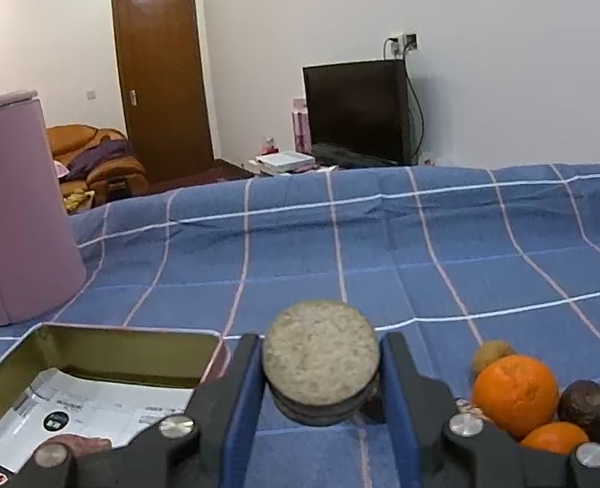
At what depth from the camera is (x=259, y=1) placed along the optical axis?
272.3 cm

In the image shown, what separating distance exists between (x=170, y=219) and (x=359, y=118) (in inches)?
60.47

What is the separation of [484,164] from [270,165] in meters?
1.159

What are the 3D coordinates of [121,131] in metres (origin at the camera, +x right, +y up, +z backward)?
(-1.800, 1.112, -3.906)

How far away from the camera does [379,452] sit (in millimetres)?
194

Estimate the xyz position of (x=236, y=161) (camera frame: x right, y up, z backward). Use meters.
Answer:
(-0.626, 0.806, -4.081)

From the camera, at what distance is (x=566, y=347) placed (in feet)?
0.781

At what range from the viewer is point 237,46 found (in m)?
3.312

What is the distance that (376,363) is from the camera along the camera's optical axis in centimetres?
10.8

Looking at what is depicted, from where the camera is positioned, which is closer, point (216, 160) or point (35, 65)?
point (35, 65)

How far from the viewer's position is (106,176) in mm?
3006

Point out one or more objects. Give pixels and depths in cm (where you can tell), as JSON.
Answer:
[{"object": "small brown fruit", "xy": [491, 354]}, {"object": "reddish fruit", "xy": [79, 447]}, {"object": "blue checked tablecloth", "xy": [369, 236], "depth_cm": 41.2}, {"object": "dark passion fruit", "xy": [591, 402], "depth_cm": 16.7}, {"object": "open tin box", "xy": [127, 343], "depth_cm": 24.6}]

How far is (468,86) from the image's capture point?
140.7 centimetres

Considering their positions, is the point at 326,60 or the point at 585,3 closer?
the point at 585,3

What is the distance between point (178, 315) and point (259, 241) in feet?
0.401

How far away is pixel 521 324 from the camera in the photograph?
27.2 cm

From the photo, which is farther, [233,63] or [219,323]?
[233,63]

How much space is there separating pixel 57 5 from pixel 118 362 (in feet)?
14.477
